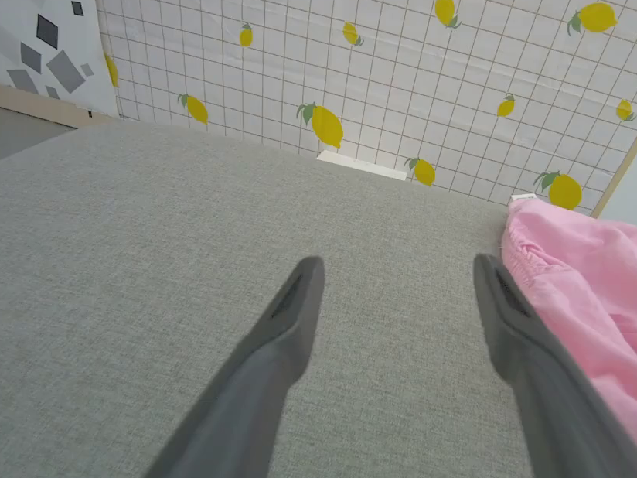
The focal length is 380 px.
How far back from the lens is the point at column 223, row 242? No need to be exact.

~280 mm

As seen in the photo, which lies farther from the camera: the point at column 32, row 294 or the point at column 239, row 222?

the point at column 239, row 222

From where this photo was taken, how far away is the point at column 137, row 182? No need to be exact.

~338 mm

